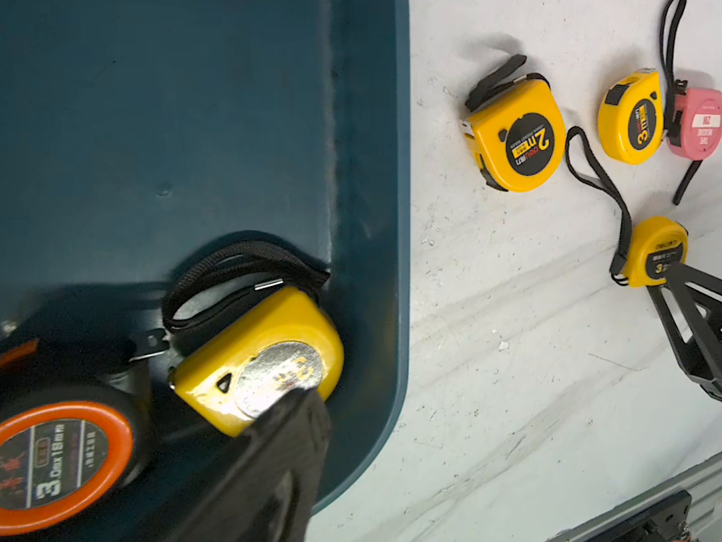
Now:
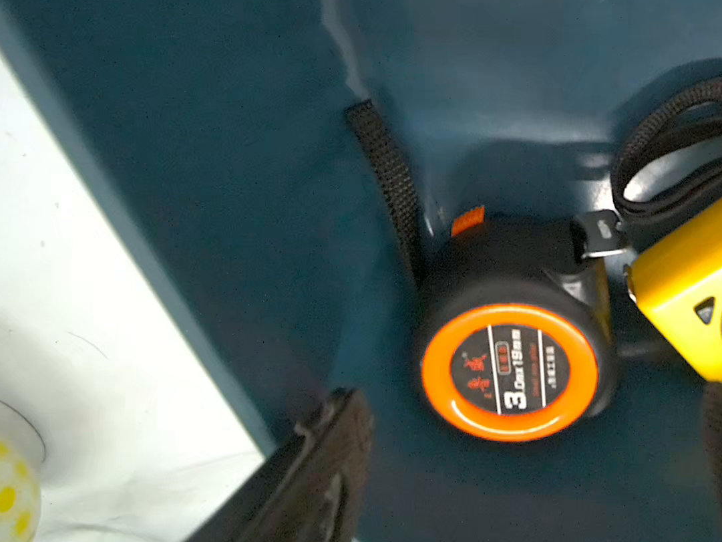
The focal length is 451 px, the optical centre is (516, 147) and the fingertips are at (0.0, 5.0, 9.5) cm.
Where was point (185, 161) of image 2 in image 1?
out of view
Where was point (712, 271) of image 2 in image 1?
[230, 357]
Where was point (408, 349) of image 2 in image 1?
out of view
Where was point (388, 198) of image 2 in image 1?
out of view
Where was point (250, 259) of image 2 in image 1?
out of view
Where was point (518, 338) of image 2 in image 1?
[61, 431]
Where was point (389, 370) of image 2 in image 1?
out of view
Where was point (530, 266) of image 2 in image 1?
[80, 372]
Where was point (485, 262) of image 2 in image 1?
[31, 379]
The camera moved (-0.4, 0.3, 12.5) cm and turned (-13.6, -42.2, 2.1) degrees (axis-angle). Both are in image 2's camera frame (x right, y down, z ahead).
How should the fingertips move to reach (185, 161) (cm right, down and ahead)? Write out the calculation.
Match in image 1: out of view, so can't triangulate
Depth ≈ 7.6 cm
Right of the camera = (x − centre x) × depth / focal length = (185 − 516) × 7.6 / 451 = -5.6 cm
Down from the camera = (y − centre y) × depth / focal length = (161 − 147) × 7.6 / 451 = 0.2 cm
From the fingertips = (right, down, depth) − fingertips = (-5.6, 0.2, 7.6) − (0.0, 5.0, 9.5) = (-5.6, -4.8, -1.9) cm
Between the fingers? no
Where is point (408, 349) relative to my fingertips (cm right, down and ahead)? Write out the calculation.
Match in image 1: out of view, so can't triangulate
Depth ≈ 13.1 cm
Right of the camera ≈ -3.2 cm
Down from the camera ≈ 5.5 cm
From the fingertips = (right, down, depth) − fingertips = (-3.2, 5.5, 13.1) − (0.0, 5.0, 9.5) = (-3.2, 0.5, 3.6) cm
Between the fingers? no
